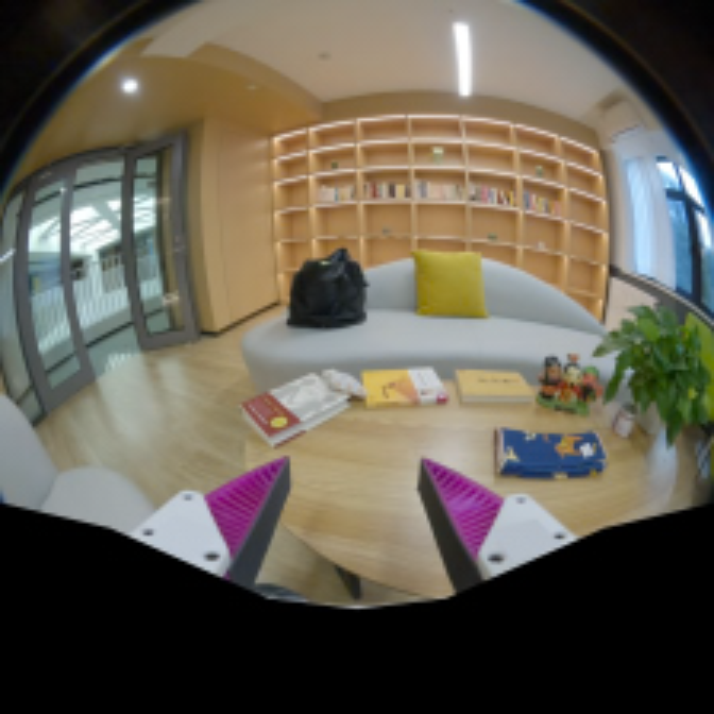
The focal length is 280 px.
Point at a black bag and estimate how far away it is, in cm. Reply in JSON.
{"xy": [326, 291], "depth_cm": 121.0}
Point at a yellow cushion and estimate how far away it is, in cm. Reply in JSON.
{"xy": [451, 285], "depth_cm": 142.1}
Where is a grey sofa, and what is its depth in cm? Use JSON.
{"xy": [415, 329], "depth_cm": 127.4}
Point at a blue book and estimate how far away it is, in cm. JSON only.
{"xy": [549, 454], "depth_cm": 42.8}
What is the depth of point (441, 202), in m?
2.405
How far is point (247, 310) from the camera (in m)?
2.795
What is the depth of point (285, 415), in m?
0.564
